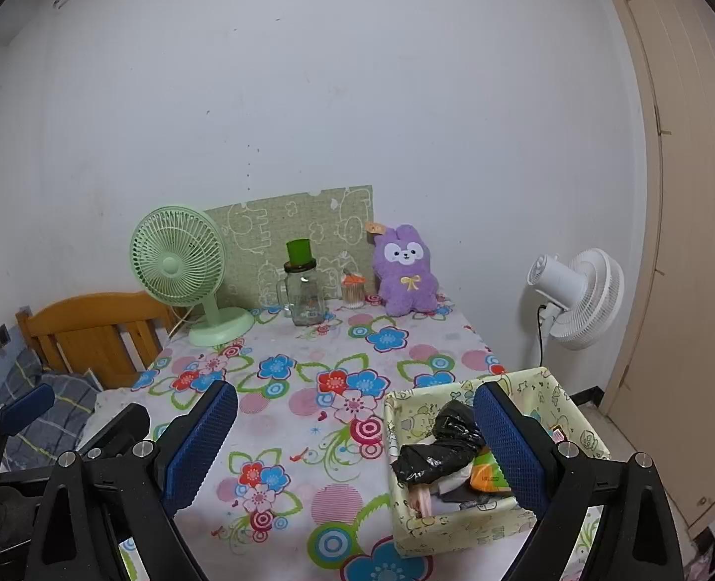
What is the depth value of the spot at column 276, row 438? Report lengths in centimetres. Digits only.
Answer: 37.5
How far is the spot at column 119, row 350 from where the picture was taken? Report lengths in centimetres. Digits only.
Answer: 78.7
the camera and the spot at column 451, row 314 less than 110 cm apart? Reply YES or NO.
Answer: YES
